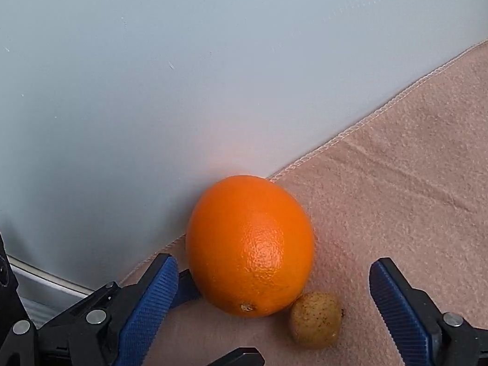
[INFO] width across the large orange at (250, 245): 2.4 in
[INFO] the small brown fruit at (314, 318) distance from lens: 4.5 in
